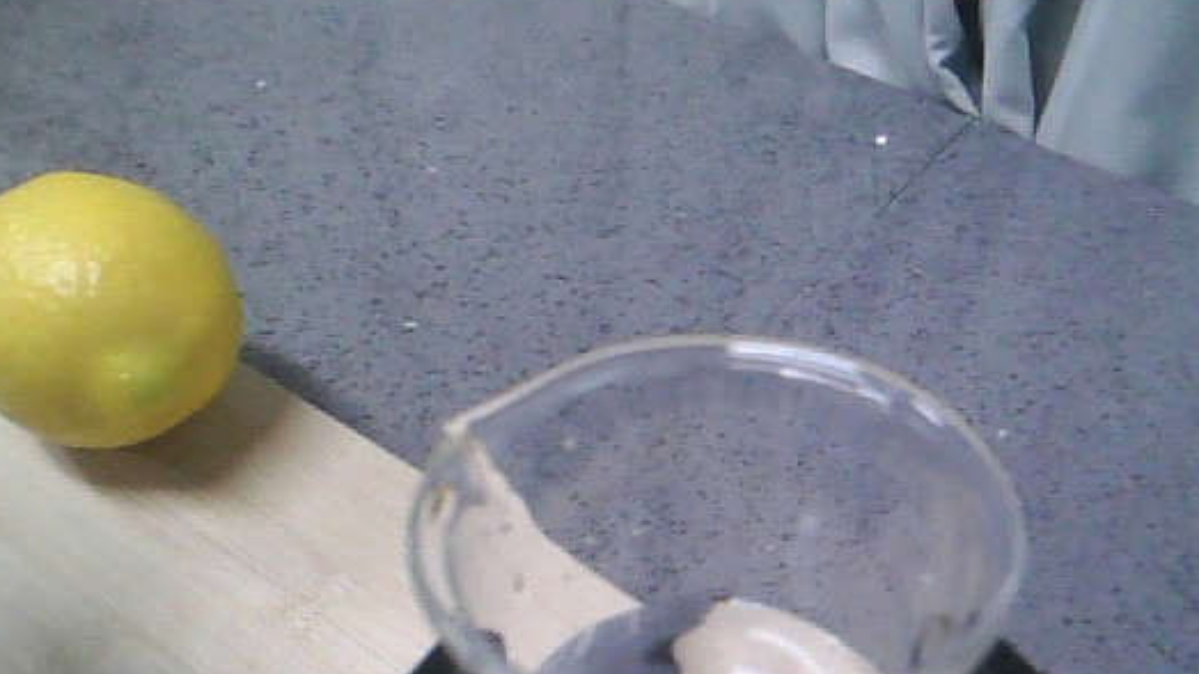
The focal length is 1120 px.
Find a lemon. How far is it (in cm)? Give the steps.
Pixel: (106, 310)
Edges: (107, 177), (107, 445)
Span in the image = 445 − 177 = 268 px
True span ≈ 6.4 cm
Depth = focal length × true span ÷ span in the image = 1120 × 6.4 ÷ 268 = 26.7 cm
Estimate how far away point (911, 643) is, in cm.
15.4
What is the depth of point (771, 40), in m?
0.56
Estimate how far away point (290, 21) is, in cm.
51.6
